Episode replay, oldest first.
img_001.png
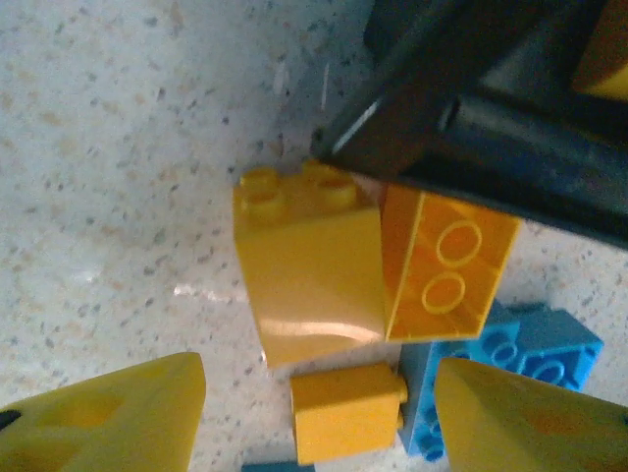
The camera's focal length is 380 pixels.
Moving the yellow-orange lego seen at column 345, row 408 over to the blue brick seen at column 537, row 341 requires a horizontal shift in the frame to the right.
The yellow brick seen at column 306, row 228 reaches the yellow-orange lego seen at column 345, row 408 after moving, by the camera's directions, 0.013 metres to the right, 0.062 metres down and 0.052 metres forward.
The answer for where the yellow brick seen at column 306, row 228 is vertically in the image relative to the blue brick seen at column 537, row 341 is up.
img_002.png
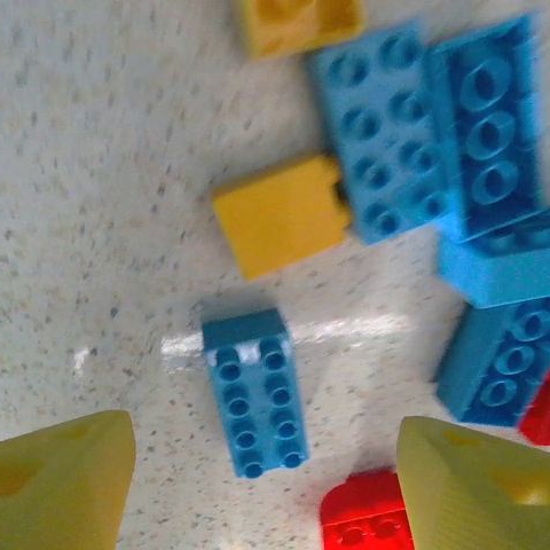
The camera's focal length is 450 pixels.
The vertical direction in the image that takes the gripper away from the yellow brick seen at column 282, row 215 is down.
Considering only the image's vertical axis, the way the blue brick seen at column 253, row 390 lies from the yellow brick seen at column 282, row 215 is down.
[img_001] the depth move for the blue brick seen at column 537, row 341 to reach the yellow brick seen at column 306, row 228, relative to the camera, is closer
